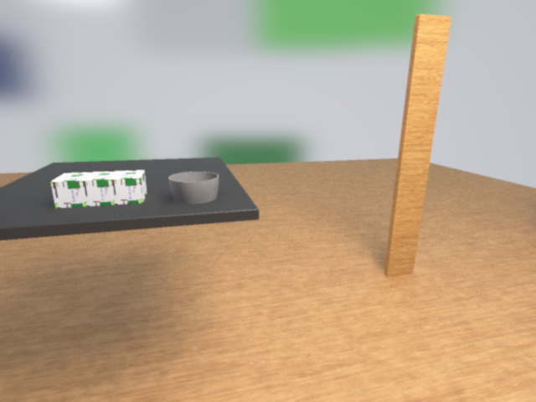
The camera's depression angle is 17°.
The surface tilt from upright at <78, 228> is 0°.
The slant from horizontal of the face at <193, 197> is 80°.
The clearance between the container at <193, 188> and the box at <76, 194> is 7 centimeters.
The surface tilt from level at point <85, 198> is 90°.
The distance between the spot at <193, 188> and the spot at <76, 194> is 30 centimeters.
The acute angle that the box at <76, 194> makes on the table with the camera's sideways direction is 14°.
